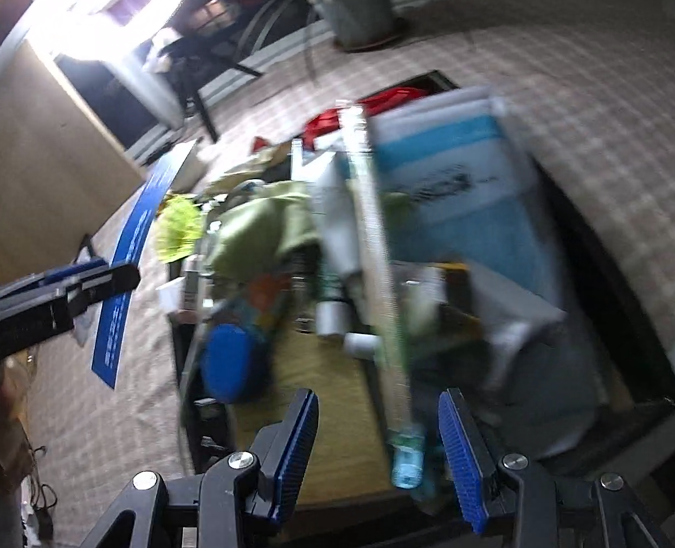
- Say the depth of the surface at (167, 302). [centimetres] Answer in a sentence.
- The surface at (167, 302) is at a depth of 24.6 cm.
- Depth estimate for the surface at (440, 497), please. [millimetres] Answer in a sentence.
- Measured from the camera, the surface at (440, 497) is 140 mm away.
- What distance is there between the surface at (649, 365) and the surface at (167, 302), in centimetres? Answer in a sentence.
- The actual distance between the surface at (649, 365) and the surface at (167, 302) is close to 33.9 cm.
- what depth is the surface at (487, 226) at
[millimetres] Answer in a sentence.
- Measured from the camera, the surface at (487, 226) is 170 mm away.
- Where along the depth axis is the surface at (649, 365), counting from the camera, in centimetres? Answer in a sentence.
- Looking through the camera, the surface at (649, 365) is about 12.2 cm away.
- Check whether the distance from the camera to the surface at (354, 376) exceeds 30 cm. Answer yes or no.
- no
